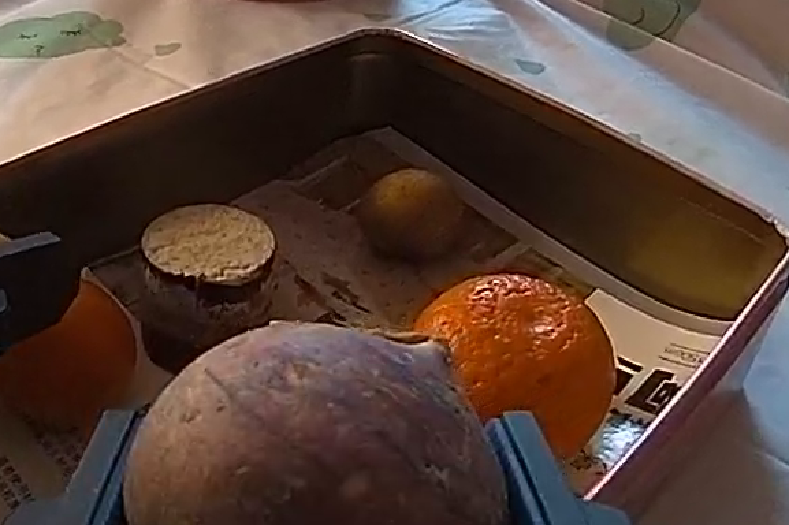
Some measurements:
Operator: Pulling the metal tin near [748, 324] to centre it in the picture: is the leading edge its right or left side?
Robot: left
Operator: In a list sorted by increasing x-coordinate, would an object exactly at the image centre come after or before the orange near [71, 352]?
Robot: after
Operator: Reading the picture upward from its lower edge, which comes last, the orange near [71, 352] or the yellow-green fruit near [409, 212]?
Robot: the yellow-green fruit
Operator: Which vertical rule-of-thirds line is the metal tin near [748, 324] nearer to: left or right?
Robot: right
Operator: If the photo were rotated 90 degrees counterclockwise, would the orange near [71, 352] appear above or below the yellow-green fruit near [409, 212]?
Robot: below
